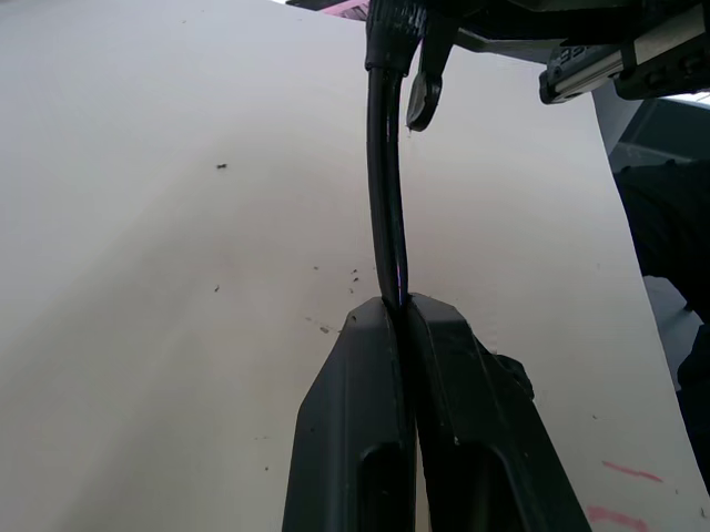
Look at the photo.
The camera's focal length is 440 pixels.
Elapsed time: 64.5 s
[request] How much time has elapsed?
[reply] 64.5 seconds
[request] distance from the surface at column 474, row 17 to the hose @ column 384, row 178? Round it.
[reply] 0.05 m
[request] Is the surface at column 170, row 298 farther from the camera than the surface at column 505, row 380, or is it the other way around?
[reply] The surface at column 170, row 298
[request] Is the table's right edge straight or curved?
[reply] Straight
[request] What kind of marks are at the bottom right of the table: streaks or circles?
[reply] Streaks
[request] Next, the distance between the surface at column 193, row 313 and the surface at column 505, row 380. Round it.
[reply] 0.15 m
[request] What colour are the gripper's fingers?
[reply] The gripper's fingers are black.
